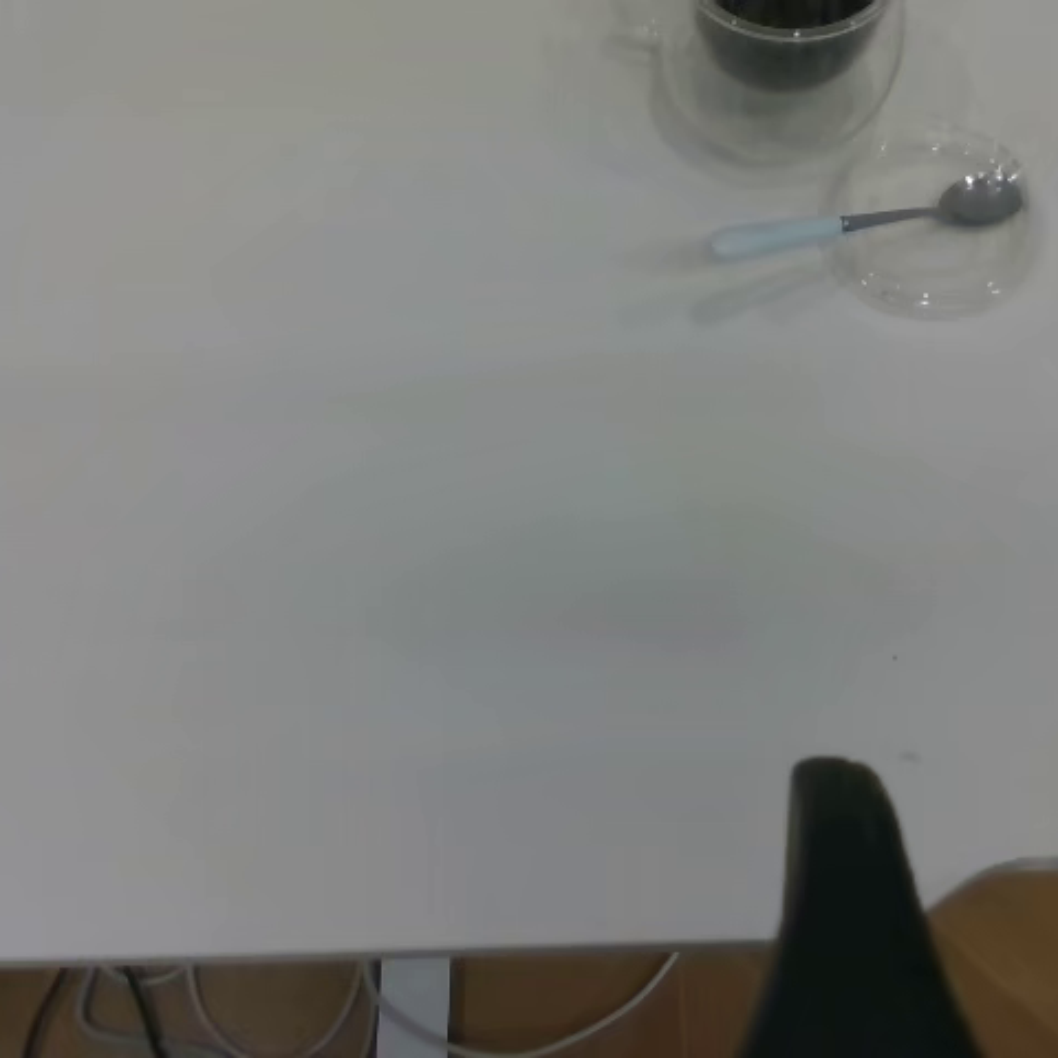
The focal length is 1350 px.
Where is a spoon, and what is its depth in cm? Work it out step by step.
Position in the image: (981, 199)
Endpoints: (717, 256), (1021, 191)
Apparent span = √((1021 − 717)² + (256 − 191)²) = 311 px
True span ≈ 13.0 cm
Distance from the camera = focal length × true span / apparent span = 1350 × 13.0 / 311 = 56.4 cm
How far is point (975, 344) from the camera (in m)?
0.543
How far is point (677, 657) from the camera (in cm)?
49.0
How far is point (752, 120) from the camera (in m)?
0.578
